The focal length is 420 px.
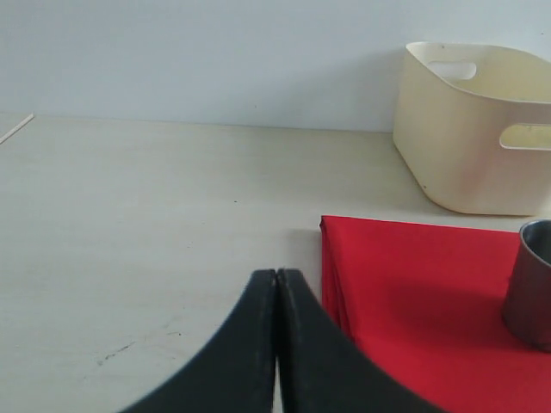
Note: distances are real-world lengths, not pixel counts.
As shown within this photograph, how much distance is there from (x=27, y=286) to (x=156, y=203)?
15.5cm

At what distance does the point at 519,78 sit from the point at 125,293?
587 millimetres

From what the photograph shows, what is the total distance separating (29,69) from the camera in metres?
0.629

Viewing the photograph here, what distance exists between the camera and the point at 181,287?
0.374 meters

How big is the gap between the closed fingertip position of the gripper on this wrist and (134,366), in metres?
0.234

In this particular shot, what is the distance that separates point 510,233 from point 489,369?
0.189 metres

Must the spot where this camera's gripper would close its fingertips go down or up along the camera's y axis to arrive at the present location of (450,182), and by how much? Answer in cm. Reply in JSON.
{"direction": "up", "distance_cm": 3.7}

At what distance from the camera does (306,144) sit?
0.637 meters

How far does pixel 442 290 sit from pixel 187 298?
215mm

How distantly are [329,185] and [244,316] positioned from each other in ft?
1.509

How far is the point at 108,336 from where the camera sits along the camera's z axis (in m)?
0.327

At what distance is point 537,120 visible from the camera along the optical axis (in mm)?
407

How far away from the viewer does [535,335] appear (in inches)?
12.11

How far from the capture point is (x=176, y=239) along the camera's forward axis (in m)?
0.430

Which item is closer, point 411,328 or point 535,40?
point 411,328

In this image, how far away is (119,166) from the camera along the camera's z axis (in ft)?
1.804

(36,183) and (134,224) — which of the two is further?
(36,183)

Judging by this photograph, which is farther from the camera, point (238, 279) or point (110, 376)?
point (238, 279)

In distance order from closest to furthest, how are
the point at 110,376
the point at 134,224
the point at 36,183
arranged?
the point at 110,376 → the point at 134,224 → the point at 36,183

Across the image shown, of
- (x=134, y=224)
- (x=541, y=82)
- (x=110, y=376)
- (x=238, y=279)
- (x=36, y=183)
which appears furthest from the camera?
(x=541, y=82)

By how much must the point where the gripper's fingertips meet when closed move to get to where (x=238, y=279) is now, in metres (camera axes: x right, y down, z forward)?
(-0.034, 0.052, 0.268)

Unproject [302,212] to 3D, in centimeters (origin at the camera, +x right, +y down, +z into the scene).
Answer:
(3.3, 2.8, 48.5)

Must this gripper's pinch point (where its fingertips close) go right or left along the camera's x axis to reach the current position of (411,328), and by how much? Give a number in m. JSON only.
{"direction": "right", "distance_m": 0.101}

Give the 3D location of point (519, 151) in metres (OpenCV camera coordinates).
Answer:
(0.246, -0.036, 0.429)

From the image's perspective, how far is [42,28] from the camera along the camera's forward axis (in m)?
0.599

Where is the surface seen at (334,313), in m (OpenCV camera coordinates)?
(0.049, 0.103, 0.347)

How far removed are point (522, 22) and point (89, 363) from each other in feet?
2.183
